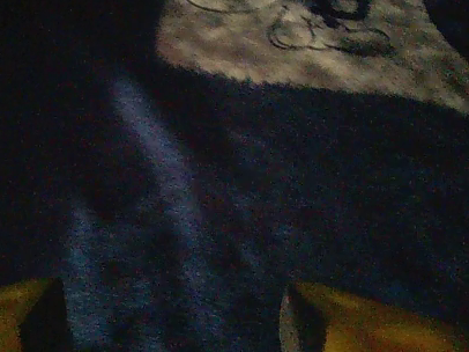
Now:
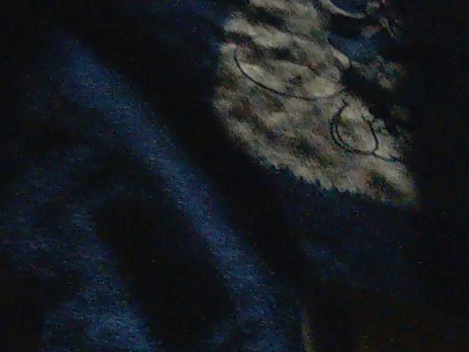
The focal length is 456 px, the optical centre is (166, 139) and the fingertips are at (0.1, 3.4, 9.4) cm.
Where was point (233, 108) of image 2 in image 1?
[177, 32]
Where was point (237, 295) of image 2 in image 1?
[162, 174]
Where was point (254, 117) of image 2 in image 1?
[195, 36]
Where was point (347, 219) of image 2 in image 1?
[272, 105]
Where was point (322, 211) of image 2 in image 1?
[249, 102]
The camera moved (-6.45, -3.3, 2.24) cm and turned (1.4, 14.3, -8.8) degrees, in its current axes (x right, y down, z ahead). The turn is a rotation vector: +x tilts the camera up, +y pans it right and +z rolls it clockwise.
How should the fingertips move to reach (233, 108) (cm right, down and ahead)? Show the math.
Match in image 1: (177, 32)
Lens distortion: small
Corrected for the turn = (177, 32) rotated by (-1.4, -14.3, 8.8) degrees = (78, 36)
Disparity in x = 78 - 233 = -155 px
Pixels from centre = 78 - 166 = -88 px
Depth = (focal length * move right - pixels from centre * move ahead) / disparity = (456 * (-6.45) - (-88) * 2.24) / (-155) = (-2941.2 - (-197.12)) / (-155) = -2744.08 / (-155) = 17.7 cm
Right of the camera = (x - centre x) * depth / focal length = (233 - 166) * 17.7 / 456 = 2.6 cm
Down from the camera = (y - centre y) * depth / focal length = (108 - 139) * 17.7 / 456 = -1.2 cm
From the fingertips = (right, down, depth) - fingertips = (2.6, -1.2, 17.7) - (0.1, 3.4, 9.4) = (2.5, -4.6, 8.3) cm
If I closed now, would that point be between the fingertips? no
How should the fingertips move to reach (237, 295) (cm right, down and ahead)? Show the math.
Match in image 1: (162, 174)
Lens distortion: small
Corrected for the turn = (162, 174) rotated by (-1.4, -14.3, 8.8) degrees = (39, 177)
Disparity in x = 39 - 237 = -198 px
Pixels from centre = 39 - 166 = -127 px
Depth = (focal length * move right - pixels from centre * move ahead) / disparity = (456 * (-6.45) - (-127) * 2.24) / (-198) = (-2941.2 - (-284.48)) / (-198) = -2656.72 / (-198) = 13.4 cm
Right of the camera = (x - centre x) * depth / focal length = (237 - 166) * 13.4 / 456 = 2.1 cm
Down from the camera = (y - centre y) * depth / focal length = (295 - 139) * 13.4 / 456 = 4.6 cm
From the fingertips = (right, down, depth) - fingertips = (2.1, 4.6, 13.4) - (0.1, 3.4, 9.4) = (2.0, 1.2, 4.0) cm
If I closed now, would that point be between the fingertips? no
